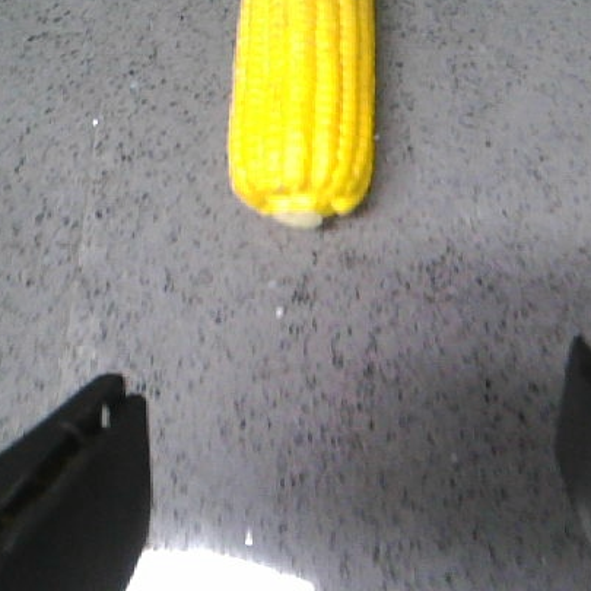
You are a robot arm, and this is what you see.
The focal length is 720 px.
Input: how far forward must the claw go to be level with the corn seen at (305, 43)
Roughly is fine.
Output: 6 in
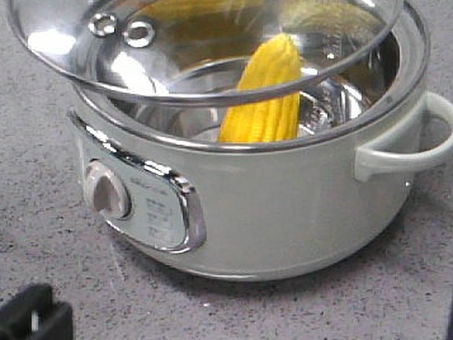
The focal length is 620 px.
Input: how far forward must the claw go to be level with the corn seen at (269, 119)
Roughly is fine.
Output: 12 in
